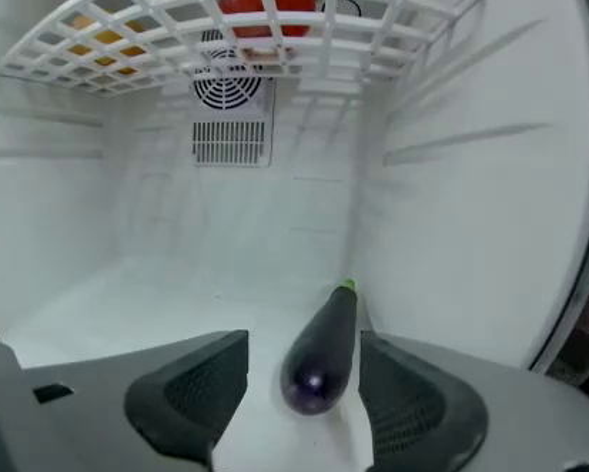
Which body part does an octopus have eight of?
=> An octopus has eight arms.
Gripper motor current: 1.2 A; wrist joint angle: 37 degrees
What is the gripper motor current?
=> 1.2 A
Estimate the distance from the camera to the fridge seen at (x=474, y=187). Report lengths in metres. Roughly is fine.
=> 0.08
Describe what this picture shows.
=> A gripper with two dark fingers is around a dark purple eggplant inside a white, fridge-like compartment, with a white wire rack holding colorful items above and a vent on the back wall.
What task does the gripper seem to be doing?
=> Picking up or placing an eggplant
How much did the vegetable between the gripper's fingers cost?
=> Can't tell from the photo
